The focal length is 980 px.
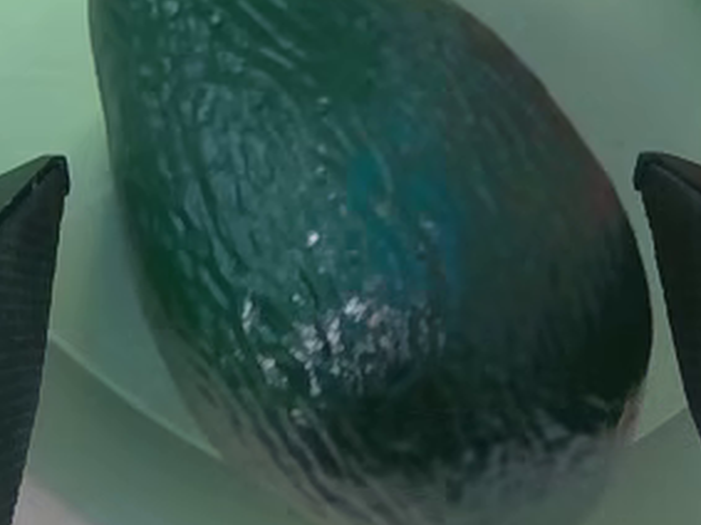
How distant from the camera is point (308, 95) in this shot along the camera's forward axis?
10.4 cm

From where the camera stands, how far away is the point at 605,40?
0.537 ft

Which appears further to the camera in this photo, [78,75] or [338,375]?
[78,75]

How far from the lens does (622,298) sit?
112 millimetres

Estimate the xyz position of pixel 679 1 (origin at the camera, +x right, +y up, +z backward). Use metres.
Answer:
(0.056, 0.045, -0.167)

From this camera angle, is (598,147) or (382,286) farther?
(598,147)

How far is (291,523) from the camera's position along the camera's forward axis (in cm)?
15.4

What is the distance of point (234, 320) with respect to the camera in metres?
0.10

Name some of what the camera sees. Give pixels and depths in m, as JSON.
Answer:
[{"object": "avocado", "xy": [362, 219], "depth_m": 0.100}]

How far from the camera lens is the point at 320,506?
0.11 metres

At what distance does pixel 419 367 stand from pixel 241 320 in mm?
19

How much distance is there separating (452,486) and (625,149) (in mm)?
81

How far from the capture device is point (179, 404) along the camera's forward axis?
0.15 m

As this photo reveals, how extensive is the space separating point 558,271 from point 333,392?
2.7 centimetres

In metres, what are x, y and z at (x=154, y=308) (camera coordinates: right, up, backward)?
(-0.023, -0.005, -0.113)

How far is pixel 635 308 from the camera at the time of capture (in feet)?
0.37

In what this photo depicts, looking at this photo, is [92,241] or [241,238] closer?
[241,238]

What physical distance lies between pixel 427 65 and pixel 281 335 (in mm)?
33
